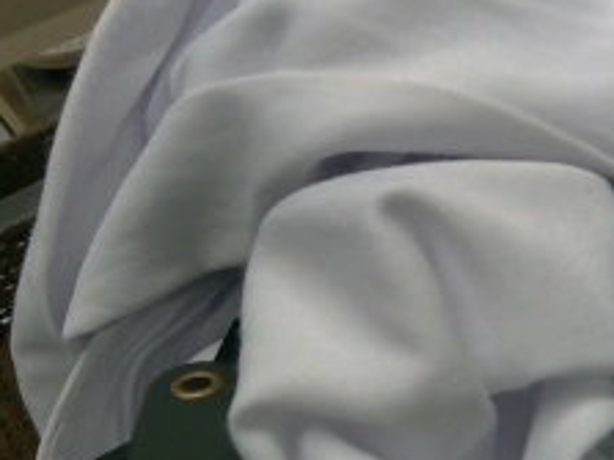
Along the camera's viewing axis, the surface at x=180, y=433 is 68 millimetres out.
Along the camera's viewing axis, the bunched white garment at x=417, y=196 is 71 millimetres out.
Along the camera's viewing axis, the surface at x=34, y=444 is 360 millimetres out.
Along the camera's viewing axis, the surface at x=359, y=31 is 86 millimetres out.
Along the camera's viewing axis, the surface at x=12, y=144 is 364 millimetres out.
